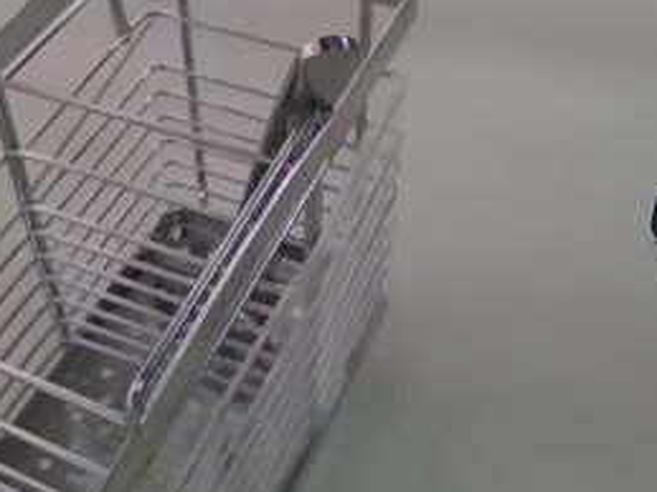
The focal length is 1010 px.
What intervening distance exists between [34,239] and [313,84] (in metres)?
0.106

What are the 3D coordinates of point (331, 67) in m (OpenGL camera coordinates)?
(0.000, 0.036, -0.200)

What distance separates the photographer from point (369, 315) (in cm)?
31.6

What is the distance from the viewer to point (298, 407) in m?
0.272

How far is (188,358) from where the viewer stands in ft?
0.537

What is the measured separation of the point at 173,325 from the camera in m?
0.182

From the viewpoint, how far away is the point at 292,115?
20.3cm

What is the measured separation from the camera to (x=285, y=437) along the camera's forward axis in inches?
10.77

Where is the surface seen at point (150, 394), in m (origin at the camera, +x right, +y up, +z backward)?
(-0.029, -0.025, -0.166)

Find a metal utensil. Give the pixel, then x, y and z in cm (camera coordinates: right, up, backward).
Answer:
[295, 115], at (-0.7, 2.6, -20.3)

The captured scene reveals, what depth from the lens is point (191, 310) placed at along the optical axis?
0.637 feet

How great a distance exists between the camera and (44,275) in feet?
0.938

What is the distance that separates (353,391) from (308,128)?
0.450 feet
